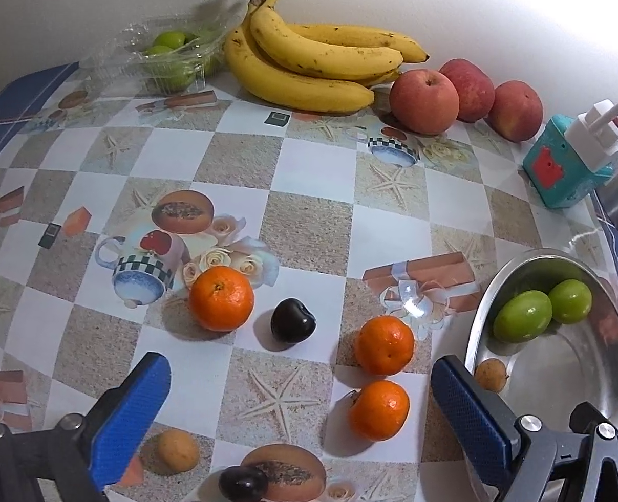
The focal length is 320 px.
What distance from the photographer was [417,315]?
0.208 metres

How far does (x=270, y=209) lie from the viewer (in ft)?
0.775

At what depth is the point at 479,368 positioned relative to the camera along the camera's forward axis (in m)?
0.180

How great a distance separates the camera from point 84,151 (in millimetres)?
252

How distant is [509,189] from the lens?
278mm

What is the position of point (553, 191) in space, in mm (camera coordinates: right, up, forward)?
(265, 67, 262)

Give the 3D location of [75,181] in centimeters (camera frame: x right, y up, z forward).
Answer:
(-22.4, 7.0, 23.6)

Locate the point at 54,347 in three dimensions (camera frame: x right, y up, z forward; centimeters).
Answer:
(-18.9, -7.0, 16.9)

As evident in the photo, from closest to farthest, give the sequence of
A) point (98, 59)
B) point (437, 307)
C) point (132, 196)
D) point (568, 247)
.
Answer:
point (437, 307), point (132, 196), point (568, 247), point (98, 59)

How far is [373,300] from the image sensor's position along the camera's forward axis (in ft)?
0.693

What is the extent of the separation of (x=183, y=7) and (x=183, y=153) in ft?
0.869

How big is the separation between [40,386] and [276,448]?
0.181 m

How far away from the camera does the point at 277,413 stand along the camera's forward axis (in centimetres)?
17.2

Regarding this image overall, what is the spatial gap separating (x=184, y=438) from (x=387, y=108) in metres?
0.353

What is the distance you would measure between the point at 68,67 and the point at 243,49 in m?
0.374

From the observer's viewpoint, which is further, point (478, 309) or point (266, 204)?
point (266, 204)

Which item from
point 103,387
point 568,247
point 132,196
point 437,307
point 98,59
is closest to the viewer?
point 103,387

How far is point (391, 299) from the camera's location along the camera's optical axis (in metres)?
0.212

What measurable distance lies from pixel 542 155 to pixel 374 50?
211 mm

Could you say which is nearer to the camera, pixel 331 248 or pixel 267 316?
pixel 267 316

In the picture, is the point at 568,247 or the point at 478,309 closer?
the point at 478,309

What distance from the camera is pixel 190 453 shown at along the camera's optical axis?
0.455 ft

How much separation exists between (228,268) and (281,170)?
10.7 centimetres
